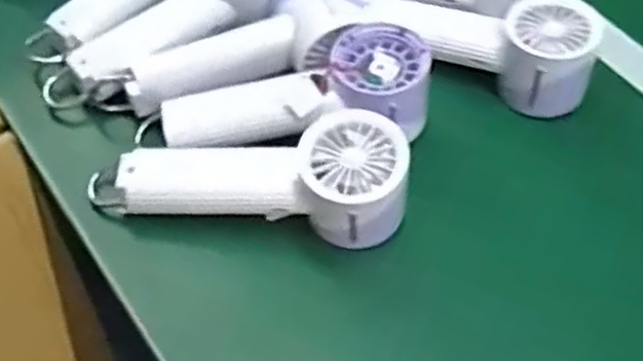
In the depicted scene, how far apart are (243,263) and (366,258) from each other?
9.6 cm

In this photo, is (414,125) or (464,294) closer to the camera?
(414,125)

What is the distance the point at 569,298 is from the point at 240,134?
27.9 centimetres

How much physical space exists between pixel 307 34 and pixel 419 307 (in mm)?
227

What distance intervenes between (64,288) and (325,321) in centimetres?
19.9

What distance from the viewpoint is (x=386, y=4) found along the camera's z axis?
55.5 centimetres

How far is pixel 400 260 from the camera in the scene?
0.58 metres

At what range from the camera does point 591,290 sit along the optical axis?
1.836 ft

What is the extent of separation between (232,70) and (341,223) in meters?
0.14

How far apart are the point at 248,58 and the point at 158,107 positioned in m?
0.07

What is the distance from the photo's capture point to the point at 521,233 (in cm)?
58.0

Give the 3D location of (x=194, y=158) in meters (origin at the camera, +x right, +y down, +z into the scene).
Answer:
(-0.080, -0.014, 0.472)

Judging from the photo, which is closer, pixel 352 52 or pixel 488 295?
pixel 352 52

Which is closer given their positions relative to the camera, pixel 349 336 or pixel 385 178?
pixel 385 178

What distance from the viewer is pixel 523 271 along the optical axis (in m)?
0.58

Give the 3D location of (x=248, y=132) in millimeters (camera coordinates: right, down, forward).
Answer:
(-47, -31, 479)

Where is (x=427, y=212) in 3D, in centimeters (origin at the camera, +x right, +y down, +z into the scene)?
(8.3, 2.5, 58.5)

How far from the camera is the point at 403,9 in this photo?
1.824 ft

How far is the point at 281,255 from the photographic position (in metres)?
0.56

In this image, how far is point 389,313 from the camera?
58.0 cm

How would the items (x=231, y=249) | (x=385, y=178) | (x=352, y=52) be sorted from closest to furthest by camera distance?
(x=385, y=178), (x=352, y=52), (x=231, y=249)

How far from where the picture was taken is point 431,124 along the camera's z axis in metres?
0.58

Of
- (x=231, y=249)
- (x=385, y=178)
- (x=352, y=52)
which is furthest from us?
(x=231, y=249)
